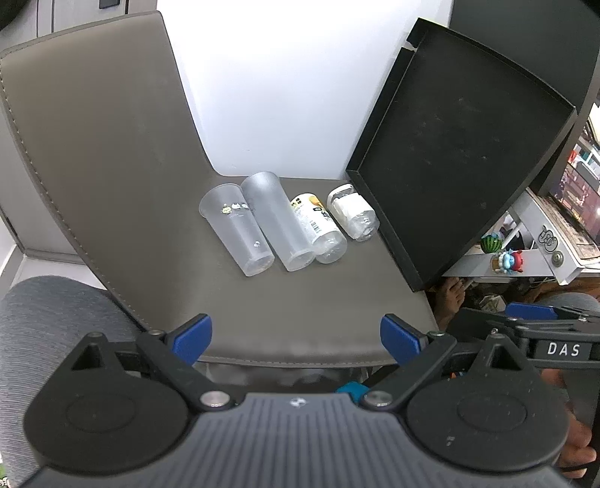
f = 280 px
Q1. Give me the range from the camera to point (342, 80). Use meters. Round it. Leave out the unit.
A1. 0.48

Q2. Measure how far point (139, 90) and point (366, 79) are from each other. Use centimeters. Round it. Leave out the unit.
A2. 43

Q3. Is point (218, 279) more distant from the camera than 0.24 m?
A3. Yes.

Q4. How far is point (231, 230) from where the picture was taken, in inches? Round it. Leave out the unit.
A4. 17

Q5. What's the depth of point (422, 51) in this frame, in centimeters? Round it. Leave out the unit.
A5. 40

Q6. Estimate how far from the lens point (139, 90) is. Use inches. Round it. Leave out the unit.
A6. 11

